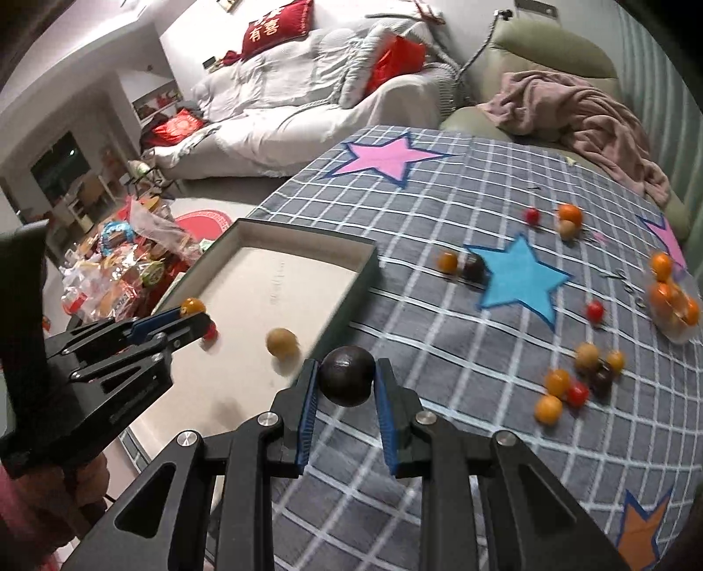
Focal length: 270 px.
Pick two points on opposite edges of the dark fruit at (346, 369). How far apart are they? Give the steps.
Actual span ~ 2.8 cm
Endpoints: (339, 405), (352, 345)
Apparent span = sqrt((352 - 339)**2 + (405 - 345)**2) = 61 px
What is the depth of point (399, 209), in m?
0.337
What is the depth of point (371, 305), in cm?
25.5
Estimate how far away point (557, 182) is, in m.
0.324
